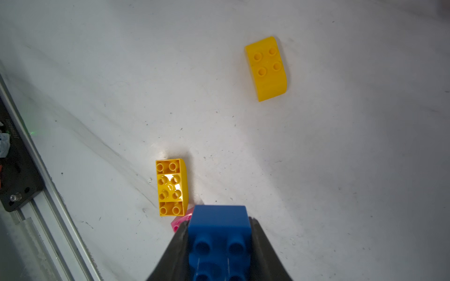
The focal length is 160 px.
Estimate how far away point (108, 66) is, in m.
0.220
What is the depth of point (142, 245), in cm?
21.4
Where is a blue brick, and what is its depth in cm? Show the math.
Location: (219, 229)
Edge pixels: (189, 243), (250, 243)
Apparent span = 250 - 189 = 61 px
True span ≈ 3.0 cm
Distance = focal length × true span / apparent span = 160 × 3.0 / 61 = 7.9 cm
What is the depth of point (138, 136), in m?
0.214
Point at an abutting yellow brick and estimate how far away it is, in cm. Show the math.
Location: (263, 52)
Edge pixels: (251, 72), (282, 64)
Apparent span = √((282 - 251)² + (72 - 64)²) = 32 px
True span ≈ 3.3 cm
Distance = focal length × true span / apparent span = 160 × 3.3 / 32 = 16.5 cm
